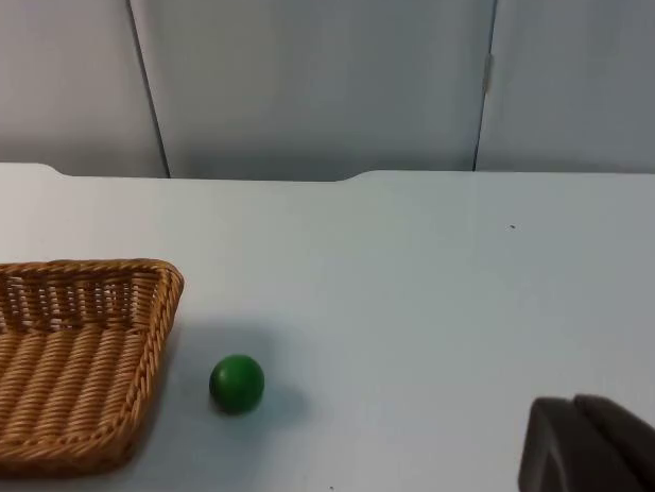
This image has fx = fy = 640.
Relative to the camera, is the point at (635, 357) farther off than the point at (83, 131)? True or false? False.
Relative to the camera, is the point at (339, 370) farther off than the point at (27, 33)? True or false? False.
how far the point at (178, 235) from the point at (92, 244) Around 0.091 m.
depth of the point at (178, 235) Around 0.710 m.
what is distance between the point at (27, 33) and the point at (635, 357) Around 0.744 m.
